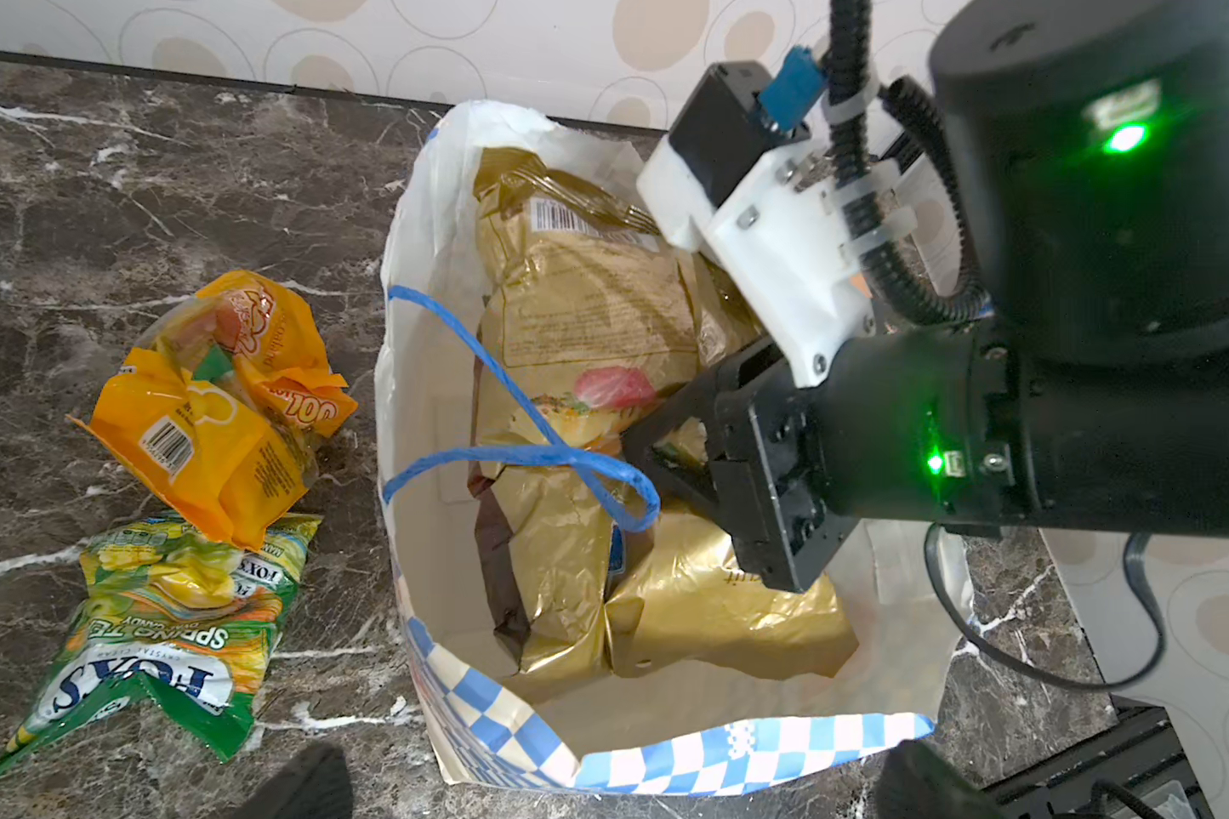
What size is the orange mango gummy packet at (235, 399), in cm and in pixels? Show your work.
Physical size ≈ 16.5 cm
Edge pixels: (157, 494), (310, 309)
Size in pixels = √((310 - 157)² + (494 - 309)²) = 240 px
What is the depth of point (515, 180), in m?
0.258
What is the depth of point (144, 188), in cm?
46.4
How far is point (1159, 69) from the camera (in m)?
0.082
